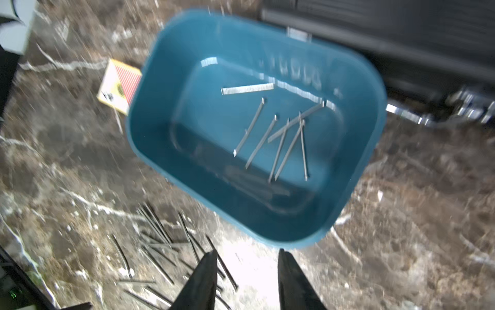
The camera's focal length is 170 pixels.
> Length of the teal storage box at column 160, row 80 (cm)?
24.6 cm.
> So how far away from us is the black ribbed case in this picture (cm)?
13.4 cm.
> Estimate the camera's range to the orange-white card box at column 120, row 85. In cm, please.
27.6 cm.
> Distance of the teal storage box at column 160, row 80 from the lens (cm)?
22.5 cm.
